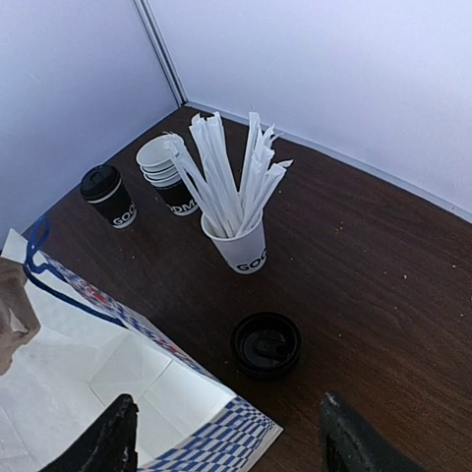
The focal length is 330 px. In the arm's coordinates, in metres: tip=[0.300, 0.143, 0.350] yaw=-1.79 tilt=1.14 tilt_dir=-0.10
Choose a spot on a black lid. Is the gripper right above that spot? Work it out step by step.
Black lid: pixel (265, 339)
Spot straight below the gripper: (297, 455)
Error right in the image: about -0.027 m
Error up in the image: about 0.153 m
Image right, in the arm's axes = (cos(yaw), sin(yaw)) = (cos(-1.79), sin(-1.79)) = (-0.217, -0.976)
Image up, in the arm's axes = (-sin(yaw), cos(yaw)) = (0.976, -0.217)
Move = error right * image right + error up * image up = -0.027 * (-0.217, -0.976) + 0.153 * (0.976, -0.217) = (0.155, -0.007) m
Target = tip + move = (0.300, 0.143) + (0.155, -0.007) = (0.455, 0.136) m
Length of the move = sqrt(0.155^2 + (-0.007)^2) = 0.155 m
Lined up (within 0.02 m)? 0.155 >= 0.02, so no
